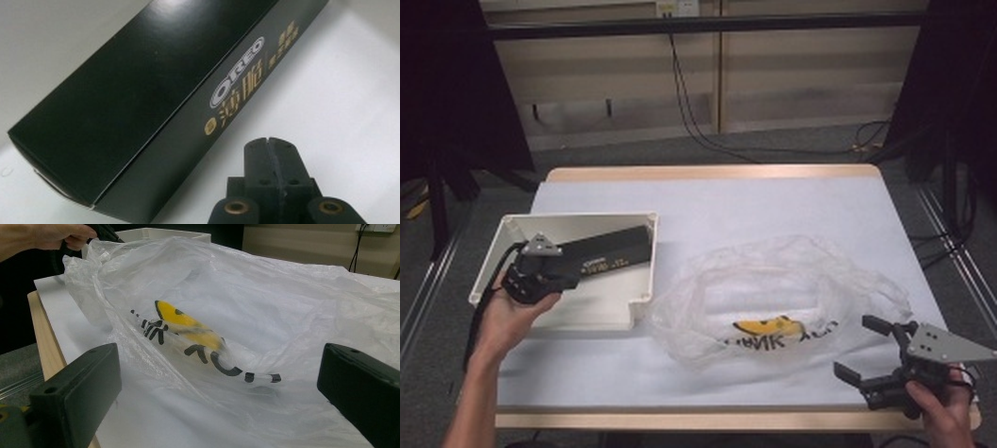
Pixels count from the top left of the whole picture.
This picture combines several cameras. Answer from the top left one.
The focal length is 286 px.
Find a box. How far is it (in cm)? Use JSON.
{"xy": [152, 98], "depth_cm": 11.0}
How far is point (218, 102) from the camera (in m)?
0.134
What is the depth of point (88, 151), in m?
0.102
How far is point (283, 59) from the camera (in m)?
0.180
